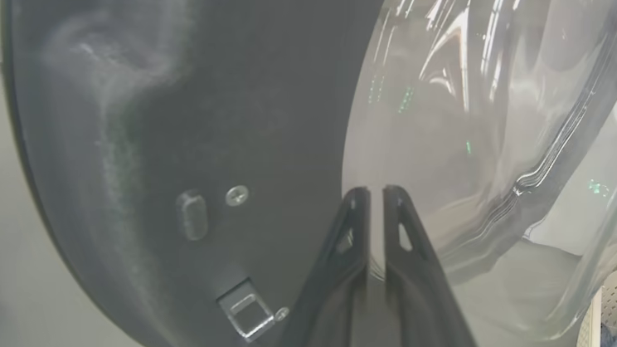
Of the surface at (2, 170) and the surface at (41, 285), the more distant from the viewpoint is the surface at (2, 170).
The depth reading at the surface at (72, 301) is 29.3 inches.
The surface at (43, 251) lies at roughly 32.7 inches from the camera.
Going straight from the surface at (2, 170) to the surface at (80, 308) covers 18.4 inches.
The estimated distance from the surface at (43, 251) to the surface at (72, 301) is 5.7 inches.
